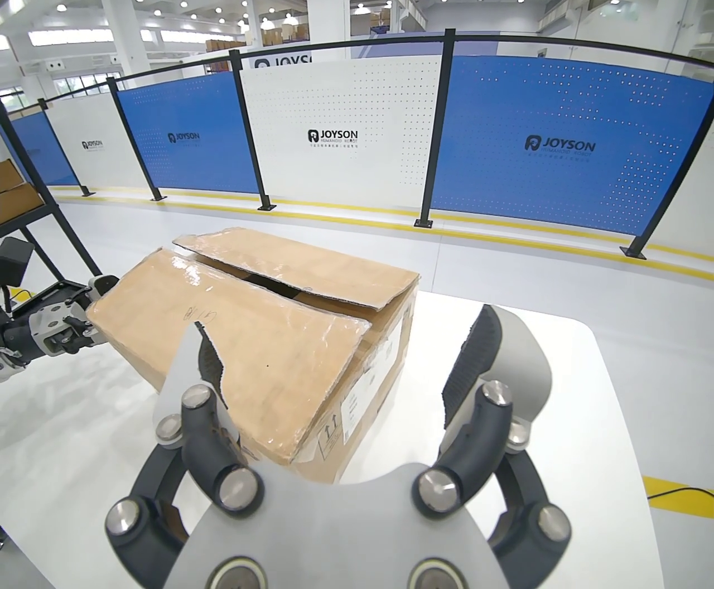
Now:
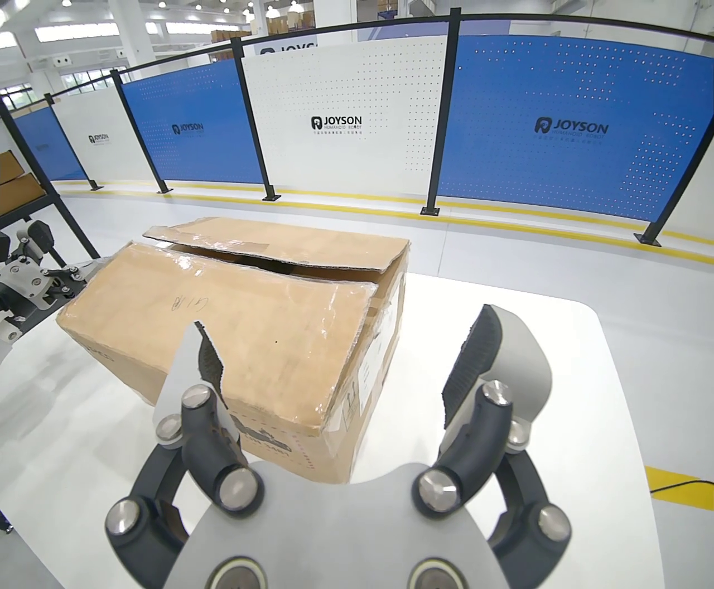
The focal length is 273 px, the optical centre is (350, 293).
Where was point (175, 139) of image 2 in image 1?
[170, 148]
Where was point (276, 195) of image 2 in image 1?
[272, 205]
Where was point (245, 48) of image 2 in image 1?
[243, 61]
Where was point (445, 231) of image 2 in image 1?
[439, 243]
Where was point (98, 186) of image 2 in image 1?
[90, 192]
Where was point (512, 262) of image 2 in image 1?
[504, 275]
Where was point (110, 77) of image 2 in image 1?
[106, 84]
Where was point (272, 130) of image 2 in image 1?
[269, 141]
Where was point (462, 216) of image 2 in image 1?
[454, 229]
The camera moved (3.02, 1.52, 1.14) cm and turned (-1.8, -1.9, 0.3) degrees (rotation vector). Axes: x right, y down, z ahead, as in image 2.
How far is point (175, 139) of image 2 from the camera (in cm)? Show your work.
Same point in image 1: (170, 148)
Lens distortion: too large to triangulate
Estimated depth ≈ 244.3 cm
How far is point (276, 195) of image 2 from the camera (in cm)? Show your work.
Same point in image 1: (272, 205)
Lens distortion: small
With the camera's turn undone = (272, 205) rotated by (1.8, 1.9, -0.3) degrees = (280, 197)
Shift in x = 280 - 276 = 4 px, too small to triangulate
Estimated depth ≈ 249.2 cm
